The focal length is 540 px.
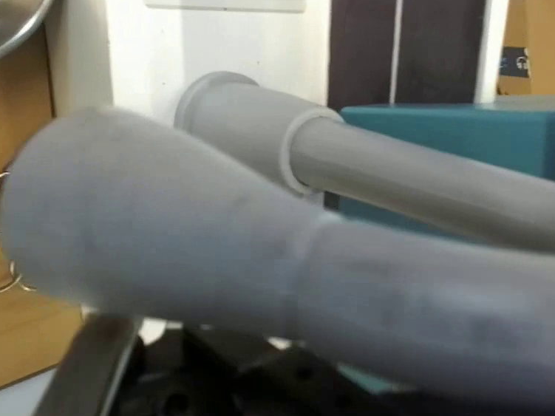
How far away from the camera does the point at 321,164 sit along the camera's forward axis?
0.181m

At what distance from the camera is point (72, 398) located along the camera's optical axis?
0.291ft

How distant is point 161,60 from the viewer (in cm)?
23.5

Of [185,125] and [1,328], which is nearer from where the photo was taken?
[185,125]

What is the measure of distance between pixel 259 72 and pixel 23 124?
132 mm

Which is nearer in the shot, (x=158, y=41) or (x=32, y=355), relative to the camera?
(x=158, y=41)

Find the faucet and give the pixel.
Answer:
[322,258]

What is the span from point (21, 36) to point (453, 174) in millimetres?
200

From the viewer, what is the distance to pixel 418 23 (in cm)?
23.4

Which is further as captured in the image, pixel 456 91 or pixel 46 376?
pixel 46 376

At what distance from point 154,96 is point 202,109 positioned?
2.1 centimetres

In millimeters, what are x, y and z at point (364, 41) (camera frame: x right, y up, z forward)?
(42, 81, 259)

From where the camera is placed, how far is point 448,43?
22.4cm

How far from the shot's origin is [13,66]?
0.948 feet

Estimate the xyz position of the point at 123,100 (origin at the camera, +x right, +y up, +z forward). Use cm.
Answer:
(-6.4, 4.5, 23.2)

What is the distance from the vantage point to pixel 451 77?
0.740 feet

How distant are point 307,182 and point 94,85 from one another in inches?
4.57

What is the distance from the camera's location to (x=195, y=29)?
239 mm
